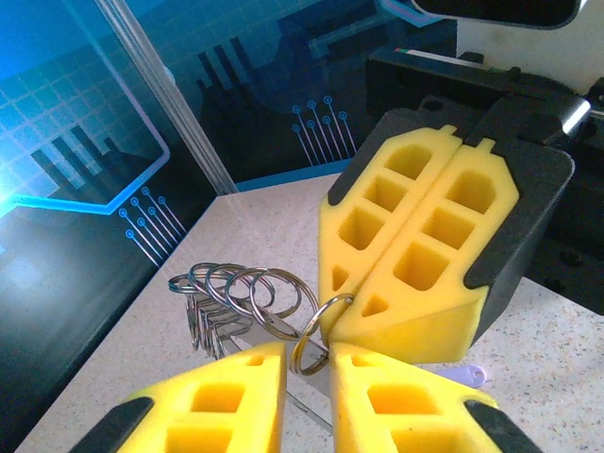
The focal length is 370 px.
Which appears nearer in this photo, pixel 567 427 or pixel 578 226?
pixel 578 226

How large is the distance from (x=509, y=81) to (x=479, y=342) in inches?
12.54

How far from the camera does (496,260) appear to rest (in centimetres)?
8.0

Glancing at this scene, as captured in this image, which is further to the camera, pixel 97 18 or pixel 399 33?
pixel 97 18

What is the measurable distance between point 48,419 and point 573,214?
2.206ft

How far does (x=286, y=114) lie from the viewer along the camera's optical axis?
0.780 m

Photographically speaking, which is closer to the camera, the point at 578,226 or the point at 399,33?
the point at 578,226

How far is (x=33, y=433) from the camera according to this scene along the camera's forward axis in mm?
515

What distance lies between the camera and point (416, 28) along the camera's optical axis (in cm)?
60.3

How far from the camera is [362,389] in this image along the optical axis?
2.64 inches

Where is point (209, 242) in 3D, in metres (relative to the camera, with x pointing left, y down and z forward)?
(0.187, 0.033, 0.747)

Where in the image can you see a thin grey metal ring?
(316, 345)

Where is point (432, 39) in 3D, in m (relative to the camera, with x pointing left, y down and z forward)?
(-0.218, -0.311, 0.606)

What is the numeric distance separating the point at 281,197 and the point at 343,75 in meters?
0.266

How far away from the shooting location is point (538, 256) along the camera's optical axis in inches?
4.92

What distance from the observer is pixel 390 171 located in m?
0.101

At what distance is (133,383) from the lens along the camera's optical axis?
0.512 m

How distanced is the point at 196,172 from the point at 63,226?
342mm
